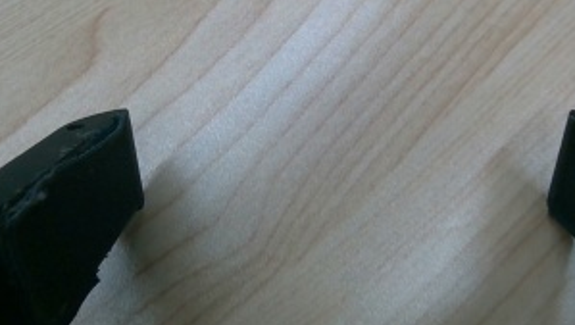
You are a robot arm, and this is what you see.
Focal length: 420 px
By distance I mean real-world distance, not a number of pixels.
Question: Could you work out the distance between the spot at pixel <462, 114> and the spot at pixel <366, 227>? Reply in plain English.
Answer: Roughly 0.038m.

Question: Say how far the spot at pixel <249, 114> is from the spot at pixel <160, 50>. Reply in plain English.
Answer: Roughly 0.030m in a straight line.

Question: From the camera, how far is the spot at pixel <179, 131>? Reply in plain English.
Answer: Its depth is about 0.102m.

Question: Guess how far the spot at pixel <249, 114> is from the lens. Reply in plain English.
Answer: It's roughly 0.103m from the lens.

Question: which is nearer, the spot at pixel <443, 310> or the spot at pixel <160, 50>
Reply in plain English.
Answer: The nearer one is the spot at pixel <443, 310>.

